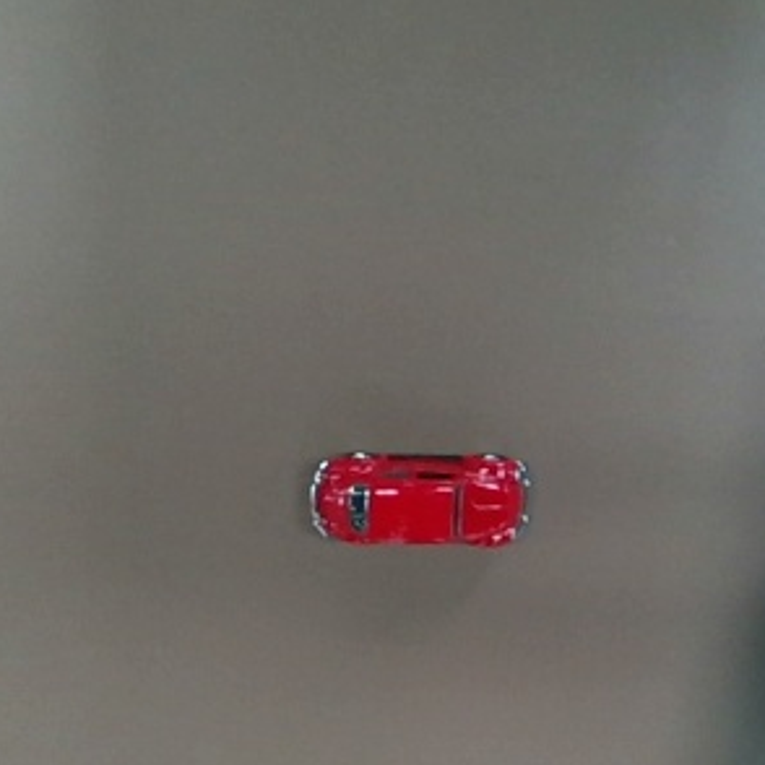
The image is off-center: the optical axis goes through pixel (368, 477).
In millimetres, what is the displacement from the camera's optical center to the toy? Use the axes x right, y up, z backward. 26, -11, -504
